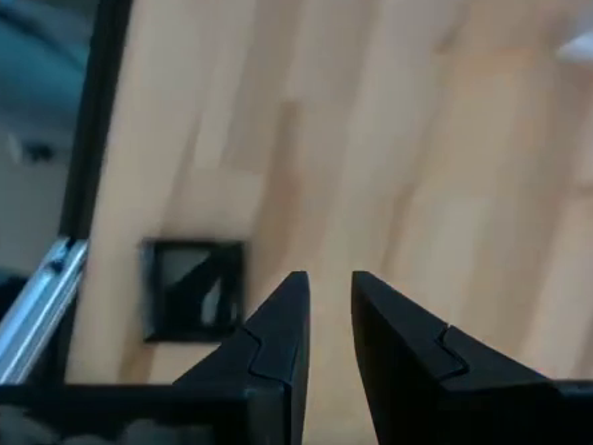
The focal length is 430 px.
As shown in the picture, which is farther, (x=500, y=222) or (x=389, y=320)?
(x=500, y=222)

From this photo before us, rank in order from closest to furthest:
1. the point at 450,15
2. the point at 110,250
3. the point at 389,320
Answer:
the point at 389,320, the point at 450,15, the point at 110,250

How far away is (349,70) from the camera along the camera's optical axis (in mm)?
250

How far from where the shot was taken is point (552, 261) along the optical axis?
0.836 ft

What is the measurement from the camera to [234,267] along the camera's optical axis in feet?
0.84

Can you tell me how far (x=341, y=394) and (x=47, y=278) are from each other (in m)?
0.19

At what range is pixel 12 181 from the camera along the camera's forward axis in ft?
3.32

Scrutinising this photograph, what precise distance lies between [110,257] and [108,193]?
0.128ft

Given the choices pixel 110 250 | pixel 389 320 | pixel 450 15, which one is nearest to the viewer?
pixel 389 320

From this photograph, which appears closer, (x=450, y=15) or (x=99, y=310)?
(x=450, y=15)

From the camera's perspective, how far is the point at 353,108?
252 mm

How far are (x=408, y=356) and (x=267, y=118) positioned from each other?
20.6cm

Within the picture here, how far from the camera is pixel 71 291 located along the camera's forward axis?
26.2cm

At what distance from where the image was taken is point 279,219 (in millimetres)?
259

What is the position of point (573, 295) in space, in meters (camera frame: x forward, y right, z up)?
(0.256, 0.165, -0.044)

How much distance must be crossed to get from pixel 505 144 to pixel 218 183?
0.554 ft

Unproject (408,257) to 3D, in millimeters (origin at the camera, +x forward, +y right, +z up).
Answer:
(258, 66, -21)

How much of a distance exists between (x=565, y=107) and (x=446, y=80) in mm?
70

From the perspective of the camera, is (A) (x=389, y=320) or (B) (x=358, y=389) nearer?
(A) (x=389, y=320)

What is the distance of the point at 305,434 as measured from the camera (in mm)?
271

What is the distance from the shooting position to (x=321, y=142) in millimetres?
254

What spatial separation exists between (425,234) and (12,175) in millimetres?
1062

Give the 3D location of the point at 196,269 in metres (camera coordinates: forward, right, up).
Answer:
(0.255, -0.058, -0.027)
